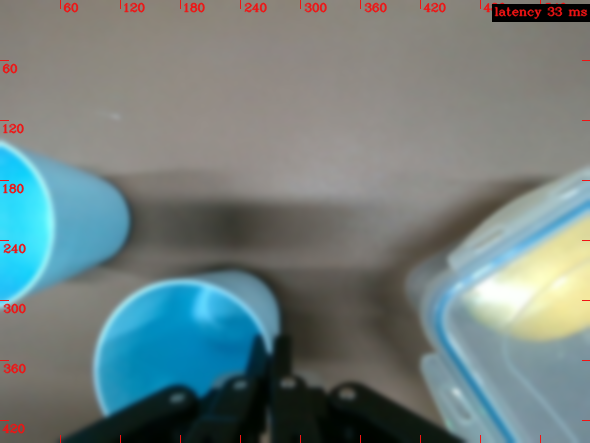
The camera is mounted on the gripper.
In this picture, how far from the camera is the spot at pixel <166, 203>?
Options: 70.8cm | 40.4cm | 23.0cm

23.0cm

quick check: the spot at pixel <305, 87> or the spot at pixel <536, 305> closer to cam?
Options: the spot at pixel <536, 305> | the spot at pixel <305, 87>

the spot at pixel <536, 305>

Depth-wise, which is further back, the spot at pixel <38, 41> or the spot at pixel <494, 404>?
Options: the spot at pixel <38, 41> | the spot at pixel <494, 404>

the spot at pixel <38, 41>

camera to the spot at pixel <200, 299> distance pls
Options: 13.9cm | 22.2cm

22.2cm

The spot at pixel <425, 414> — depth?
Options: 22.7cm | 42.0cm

22.7cm

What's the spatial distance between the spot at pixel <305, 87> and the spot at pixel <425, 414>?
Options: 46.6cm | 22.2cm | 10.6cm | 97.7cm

22.2cm

